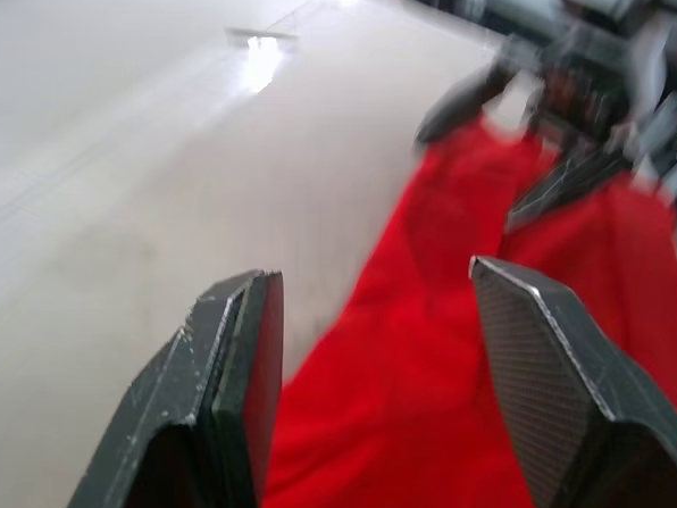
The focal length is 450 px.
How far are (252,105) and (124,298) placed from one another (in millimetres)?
197

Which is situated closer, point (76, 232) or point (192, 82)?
point (76, 232)

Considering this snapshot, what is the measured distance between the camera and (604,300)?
0.238m

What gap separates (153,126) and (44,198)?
0.294ft

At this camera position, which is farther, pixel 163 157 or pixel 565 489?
pixel 163 157

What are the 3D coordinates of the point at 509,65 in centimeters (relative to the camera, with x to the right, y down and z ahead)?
(10.4, -11.5, 27.3)

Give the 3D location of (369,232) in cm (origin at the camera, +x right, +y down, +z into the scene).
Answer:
(1.7, -1.2, 25.2)

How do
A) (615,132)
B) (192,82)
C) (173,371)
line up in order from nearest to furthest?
(173,371) → (615,132) → (192,82)

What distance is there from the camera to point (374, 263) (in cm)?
23.4

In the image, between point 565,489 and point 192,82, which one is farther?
point 192,82

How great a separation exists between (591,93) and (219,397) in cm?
24.4

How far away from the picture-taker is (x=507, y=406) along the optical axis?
8.1 centimetres

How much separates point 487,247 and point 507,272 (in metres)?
0.189

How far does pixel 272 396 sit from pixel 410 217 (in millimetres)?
205

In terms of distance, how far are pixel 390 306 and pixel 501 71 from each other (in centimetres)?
17.3

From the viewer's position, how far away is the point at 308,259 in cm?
22.6

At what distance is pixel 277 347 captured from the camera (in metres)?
0.082

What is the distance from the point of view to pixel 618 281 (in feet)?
0.815

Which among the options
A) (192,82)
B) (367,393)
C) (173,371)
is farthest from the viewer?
(192,82)

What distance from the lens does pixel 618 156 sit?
23.4 cm

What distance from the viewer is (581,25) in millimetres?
232

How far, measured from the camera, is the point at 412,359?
7.40 inches

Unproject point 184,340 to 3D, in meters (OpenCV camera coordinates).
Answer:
(-0.023, 0.013, 0.065)
